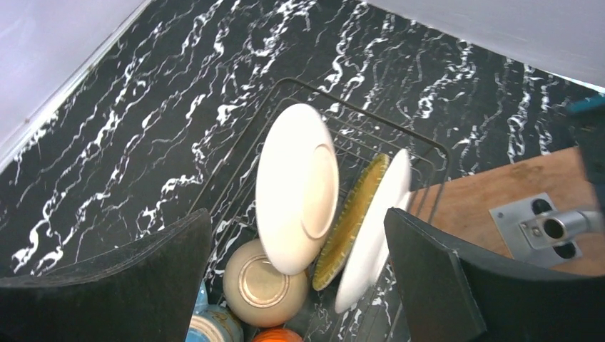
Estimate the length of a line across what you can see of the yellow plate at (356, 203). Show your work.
True span ≈ 17.4 cm
Opposite edges: (317, 290), (383, 153)
Span in the image = √((383 - 317)² + (290 - 153)²) = 152 px
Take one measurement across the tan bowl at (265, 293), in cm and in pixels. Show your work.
True span ≈ 10.0 cm
Opposite edges: (227, 263), (296, 312)
Span in the image = √((296 - 227)² + (312 - 263)²) = 85 px
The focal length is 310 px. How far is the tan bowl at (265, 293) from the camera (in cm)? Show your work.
Depth = focal length · true span / span in the image = 310 · 10.0 / 85 = 36.5 cm
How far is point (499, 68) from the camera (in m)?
0.573
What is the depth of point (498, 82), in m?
0.563
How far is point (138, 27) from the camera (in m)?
0.582
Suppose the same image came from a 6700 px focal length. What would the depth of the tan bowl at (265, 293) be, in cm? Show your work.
Depth = focal length · true span / span in the image = 6700 · 10.0 / 85 = 788.2 cm
